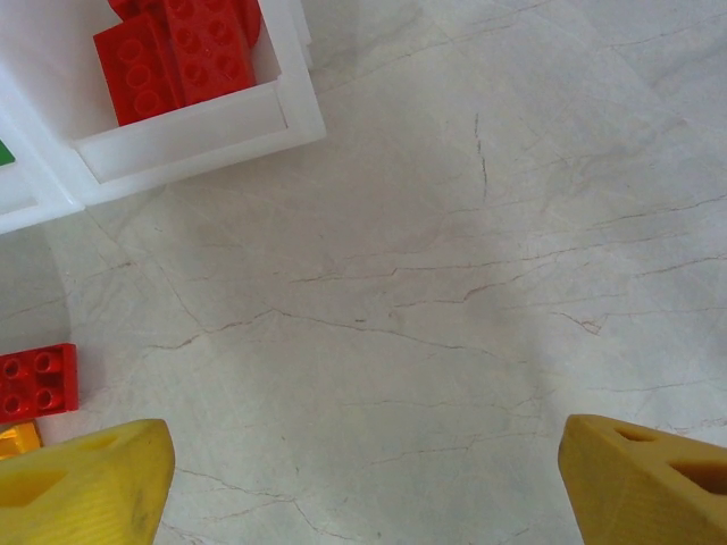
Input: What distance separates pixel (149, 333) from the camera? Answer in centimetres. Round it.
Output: Looks like 22 cm.
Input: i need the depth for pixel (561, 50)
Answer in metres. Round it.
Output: Around 0.22 m.
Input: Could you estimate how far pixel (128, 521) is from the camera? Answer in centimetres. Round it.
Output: It's about 8 cm away.
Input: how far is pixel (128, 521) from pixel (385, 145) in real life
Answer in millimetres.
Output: Best guess: 188 mm.
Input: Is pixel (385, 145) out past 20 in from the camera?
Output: Nope.
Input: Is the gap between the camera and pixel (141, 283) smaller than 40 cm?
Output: Yep.
